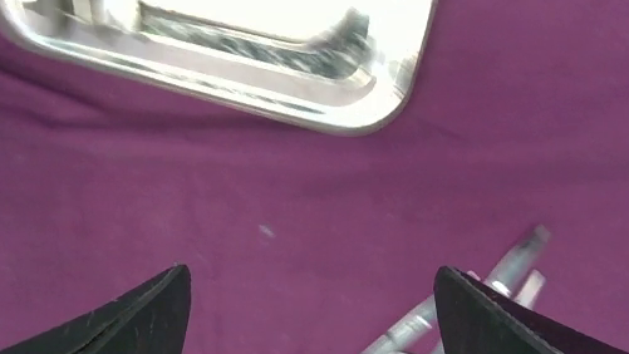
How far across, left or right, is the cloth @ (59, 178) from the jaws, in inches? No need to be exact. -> 7 inches left
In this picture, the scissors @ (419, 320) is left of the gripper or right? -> right
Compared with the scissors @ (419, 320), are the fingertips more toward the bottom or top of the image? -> top
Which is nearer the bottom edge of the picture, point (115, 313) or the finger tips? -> point (115, 313)
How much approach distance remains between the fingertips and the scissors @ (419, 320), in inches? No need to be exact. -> 2 inches
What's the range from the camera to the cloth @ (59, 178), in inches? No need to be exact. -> 13 inches
